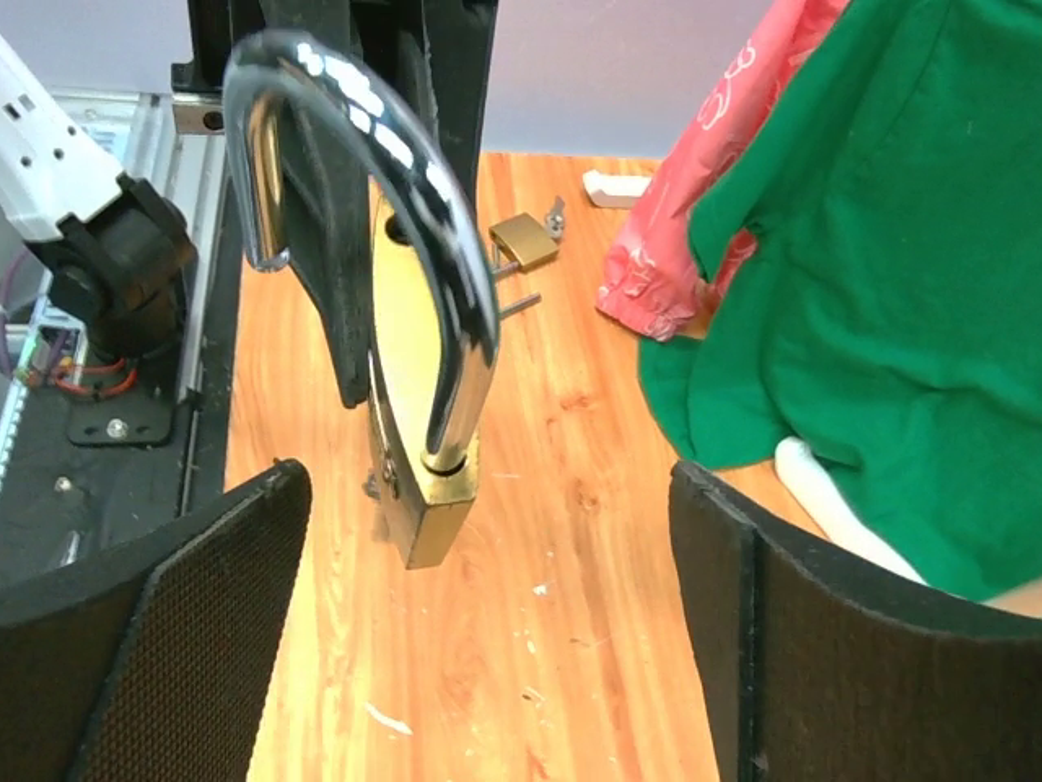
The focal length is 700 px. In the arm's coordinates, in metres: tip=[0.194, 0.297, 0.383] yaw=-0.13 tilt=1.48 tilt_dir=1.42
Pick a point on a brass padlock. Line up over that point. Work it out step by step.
Brass padlock: at (411, 452)
Spot straight below the gripper: (384, 740)
Error right in the picture ≈ -0.018 m (as if seen from straight overhead; perspective puts the point's pixel right of the landing spot)
Error up in the picture ≈ -0.007 m (as if seen from straight overhead; perspective puts the point's pixel above the landing spot)
Picture right, in the arm's axes = (cos(yaw), sin(yaw)) = (cos(-0.13), sin(-0.13)) = (0.992, -0.130)
Picture up, in the arm's axes = (-sin(yaw), cos(yaw)) = (0.130, 0.992)
Move = error right * picture right + error up * picture up = -0.018 * (0.992, -0.130) + (-0.007) * (0.130, 0.992) = (-0.019, -0.005) m
Target = tip + move = (0.194, 0.297) + (-0.019, -0.005) = (0.175, 0.292) m
Distance to move = sqrt((-0.019)^2 + (-0.005)^2) = 0.01965 m
Already lined up (within 0.02 m)? 0.01965 < 0.02, so yes
